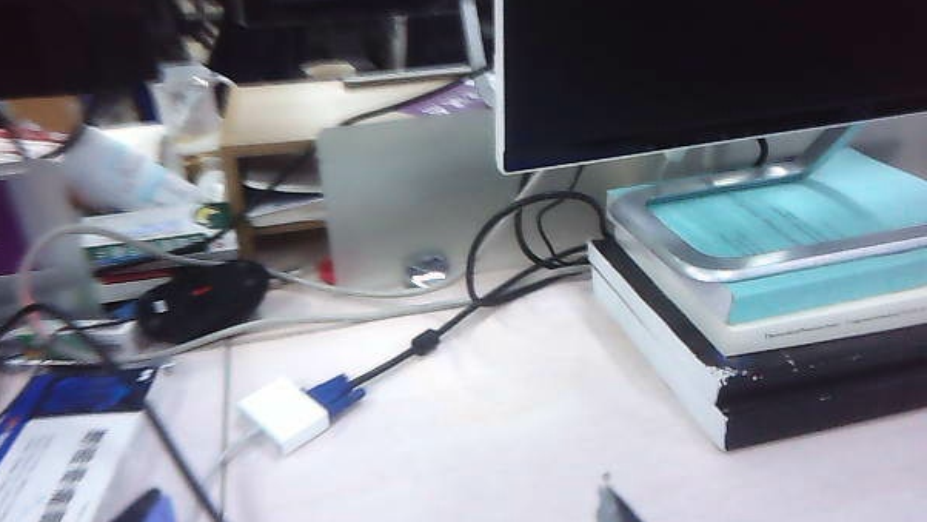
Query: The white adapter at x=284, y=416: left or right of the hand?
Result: left
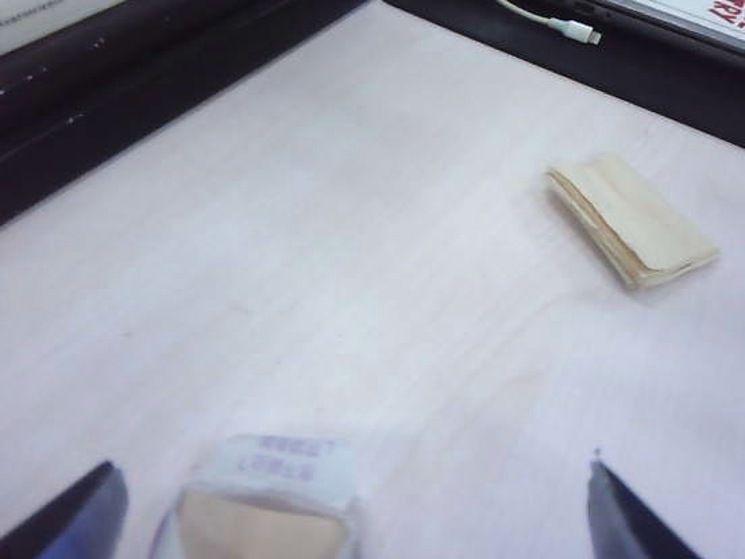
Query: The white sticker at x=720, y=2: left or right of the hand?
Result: right
